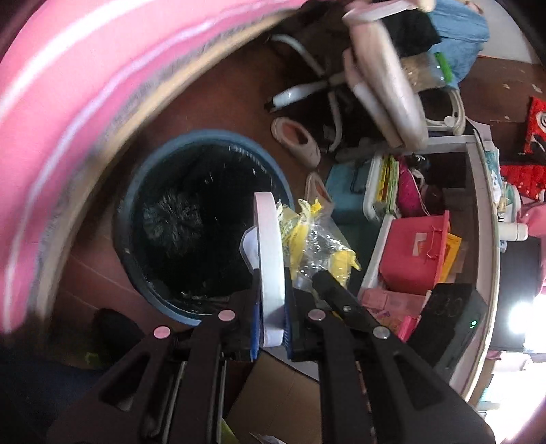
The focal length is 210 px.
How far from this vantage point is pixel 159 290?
230 millimetres

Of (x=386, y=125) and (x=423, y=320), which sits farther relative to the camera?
(x=386, y=125)

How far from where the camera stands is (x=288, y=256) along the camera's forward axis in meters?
0.166

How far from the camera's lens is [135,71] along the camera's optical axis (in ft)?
0.347

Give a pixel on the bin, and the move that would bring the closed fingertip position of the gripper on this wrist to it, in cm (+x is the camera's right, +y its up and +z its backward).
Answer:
(137, 191), offset (-14.3, 6.8, -5.9)

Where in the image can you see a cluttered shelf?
(478,212)

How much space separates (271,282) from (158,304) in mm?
183

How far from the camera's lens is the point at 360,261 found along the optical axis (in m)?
0.698

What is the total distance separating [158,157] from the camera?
0.670ft

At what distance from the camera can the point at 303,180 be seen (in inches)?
33.07

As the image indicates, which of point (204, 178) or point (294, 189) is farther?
point (294, 189)

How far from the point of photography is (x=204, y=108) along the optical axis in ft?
1.739

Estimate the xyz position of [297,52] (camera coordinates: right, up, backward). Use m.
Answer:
(0.121, 0.776, -0.718)

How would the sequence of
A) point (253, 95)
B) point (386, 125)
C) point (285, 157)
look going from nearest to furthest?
point (386, 125) < point (253, 95) < point (285, 157)

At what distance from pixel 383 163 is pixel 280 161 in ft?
1.397

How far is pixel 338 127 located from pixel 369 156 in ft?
0.622

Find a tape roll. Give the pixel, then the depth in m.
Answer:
(270, 260), 0.098 m

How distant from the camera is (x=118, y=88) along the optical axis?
0.101 metres

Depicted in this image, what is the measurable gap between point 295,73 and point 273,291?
1.005 m

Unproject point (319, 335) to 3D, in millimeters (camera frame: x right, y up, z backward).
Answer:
(19, -45, -74)
